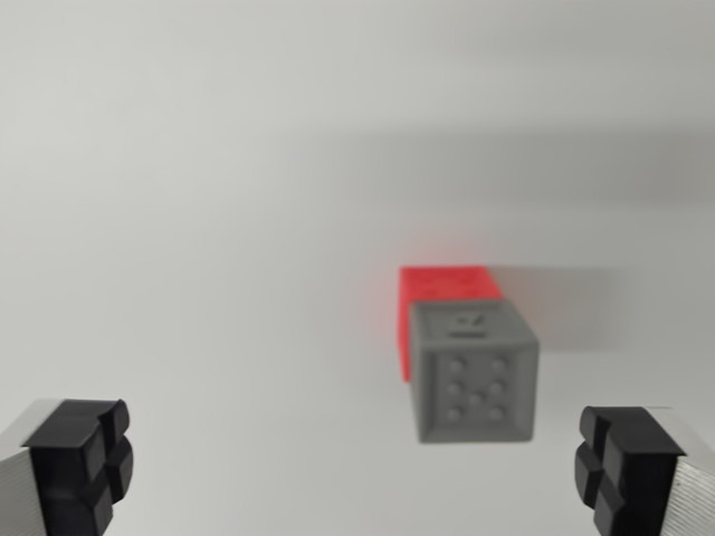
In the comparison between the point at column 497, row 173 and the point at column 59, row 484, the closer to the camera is the point at column 59, row 484.
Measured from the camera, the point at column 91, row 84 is 0.325 m away.
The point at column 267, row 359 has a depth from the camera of 0.377 m.
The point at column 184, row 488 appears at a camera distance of 0.404 m.
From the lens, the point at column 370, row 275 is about 0.361 m away.
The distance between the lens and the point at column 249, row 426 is 0.391 m.
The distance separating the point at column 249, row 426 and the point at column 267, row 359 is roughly 0.053 m.
